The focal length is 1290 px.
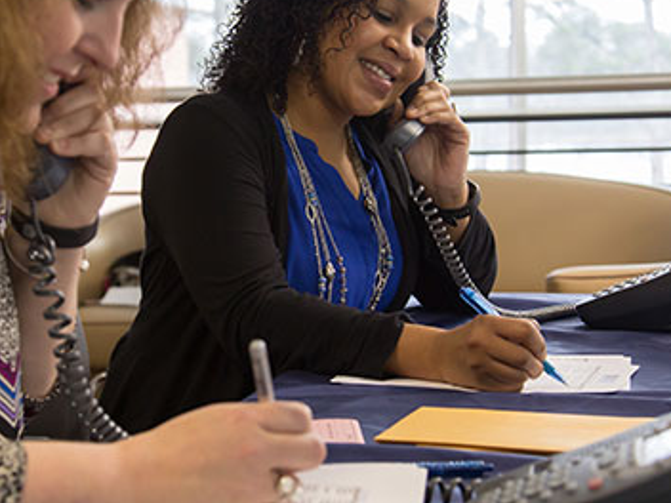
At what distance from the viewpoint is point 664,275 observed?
193 centimetres

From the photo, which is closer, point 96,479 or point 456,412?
point 96,479

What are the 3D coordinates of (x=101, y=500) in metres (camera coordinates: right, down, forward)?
(-0.16, 0.17, 0.86)

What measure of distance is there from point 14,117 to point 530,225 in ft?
10.1

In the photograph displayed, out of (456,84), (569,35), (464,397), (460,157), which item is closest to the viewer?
(464,397)

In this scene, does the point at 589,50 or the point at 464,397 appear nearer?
the point at 464,397

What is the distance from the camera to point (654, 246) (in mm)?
3724

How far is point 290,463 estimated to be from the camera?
0.90 metres

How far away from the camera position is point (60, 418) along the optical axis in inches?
53.7

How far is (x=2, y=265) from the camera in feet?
3.65

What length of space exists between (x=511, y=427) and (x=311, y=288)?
80 cm

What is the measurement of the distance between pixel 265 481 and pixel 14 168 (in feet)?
1.23

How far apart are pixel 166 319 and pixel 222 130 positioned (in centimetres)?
32

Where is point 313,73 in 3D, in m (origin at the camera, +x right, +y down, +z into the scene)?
(-0.04, -0.31, 2.22)

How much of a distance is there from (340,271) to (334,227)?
0.27ft

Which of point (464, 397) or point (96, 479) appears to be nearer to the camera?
point (96, 479)

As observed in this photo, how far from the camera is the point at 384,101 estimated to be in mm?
2230

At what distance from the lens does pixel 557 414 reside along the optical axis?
4.60ft

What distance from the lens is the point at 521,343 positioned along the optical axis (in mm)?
1531

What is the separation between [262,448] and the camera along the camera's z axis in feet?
2.93

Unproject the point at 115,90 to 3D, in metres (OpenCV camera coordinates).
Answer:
(-0.21, -0.16, 1.23)

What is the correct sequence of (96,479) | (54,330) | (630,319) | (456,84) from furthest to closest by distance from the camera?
1. (456,84)
2. (630,319)
3. (54,330)
4. (96,479)

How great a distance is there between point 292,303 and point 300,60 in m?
0.61
